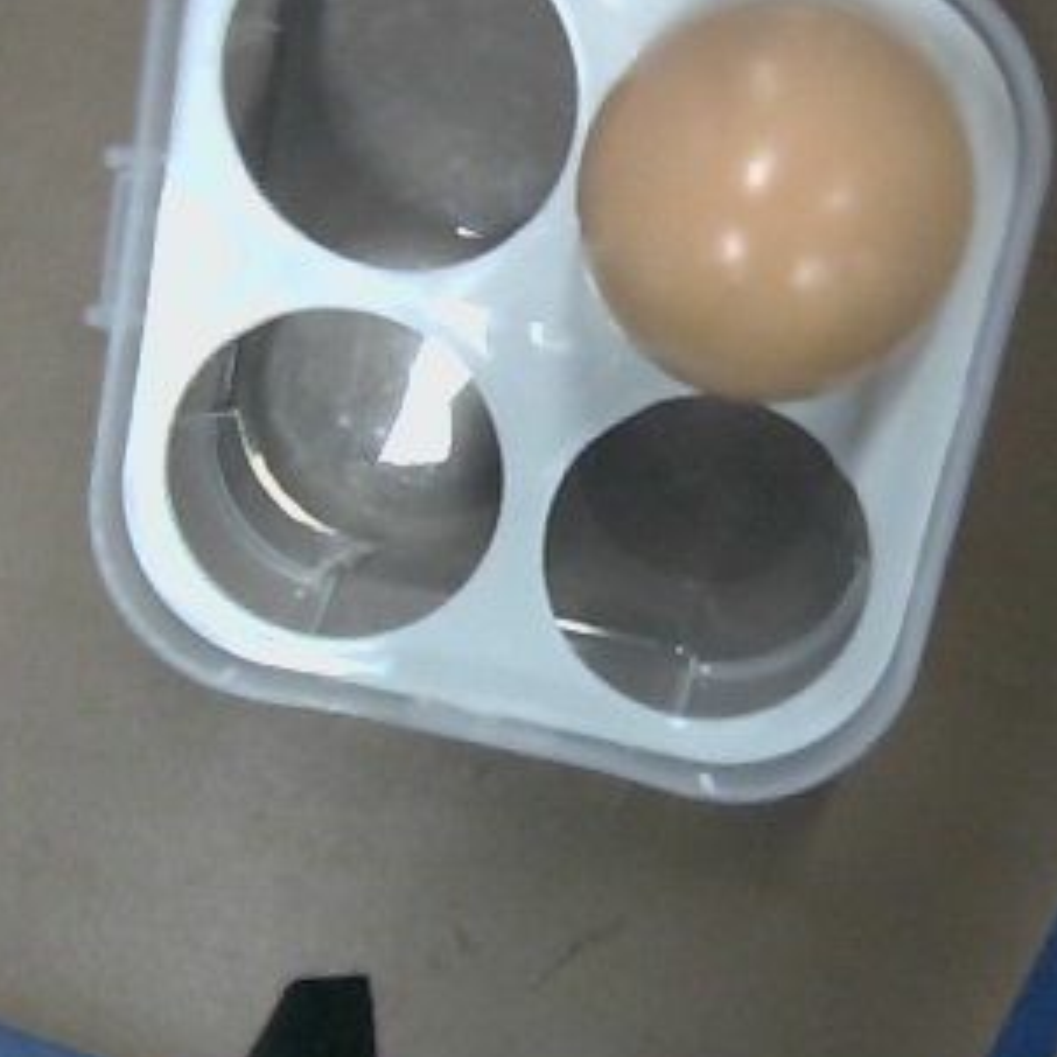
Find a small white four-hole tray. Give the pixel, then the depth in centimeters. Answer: [152, 355], 19.4 cm
